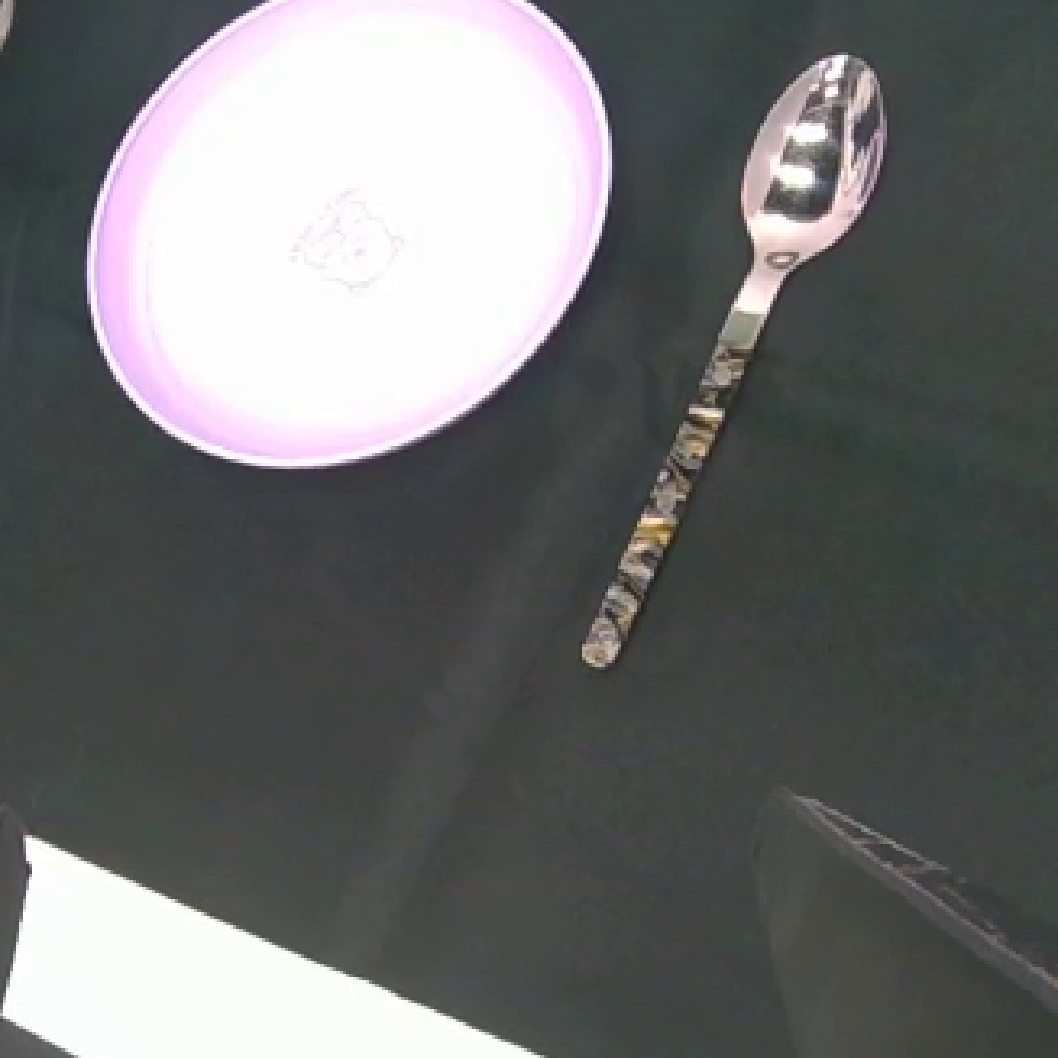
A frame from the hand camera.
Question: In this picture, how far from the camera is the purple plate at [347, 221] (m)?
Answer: The purple plate at [347, 221] is at a depth of 0.47 meters.

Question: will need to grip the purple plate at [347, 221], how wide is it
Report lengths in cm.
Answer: The breadth of the purple plate at [347, 221] is about 20 centimeters.

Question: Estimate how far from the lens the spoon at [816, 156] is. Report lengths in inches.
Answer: Relative to the camera, the spoon at [816, 156] sits at a depth of 16 inches.

